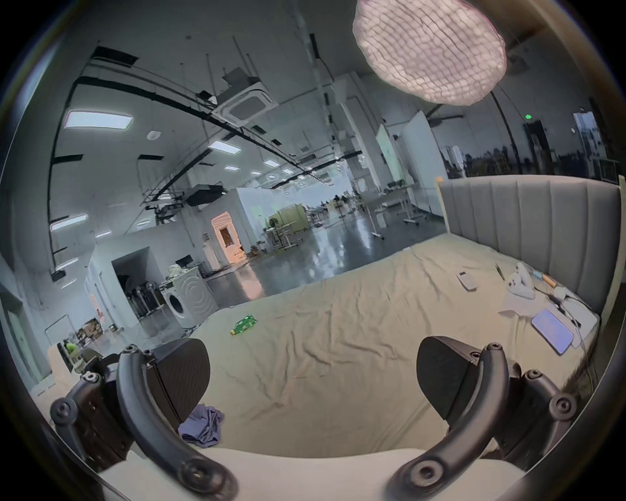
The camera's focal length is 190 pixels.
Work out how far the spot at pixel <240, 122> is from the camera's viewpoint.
Depth: 3070 mm.
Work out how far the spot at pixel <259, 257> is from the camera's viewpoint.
Depth: 6653 mm.
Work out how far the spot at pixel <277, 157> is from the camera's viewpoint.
Depth: 7362 mm.
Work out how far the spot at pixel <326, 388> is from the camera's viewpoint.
Depth: 443 mm.
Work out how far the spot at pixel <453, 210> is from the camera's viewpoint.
Depth: 908 mm.
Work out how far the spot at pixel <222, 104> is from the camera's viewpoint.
Depth: 2286 mm.
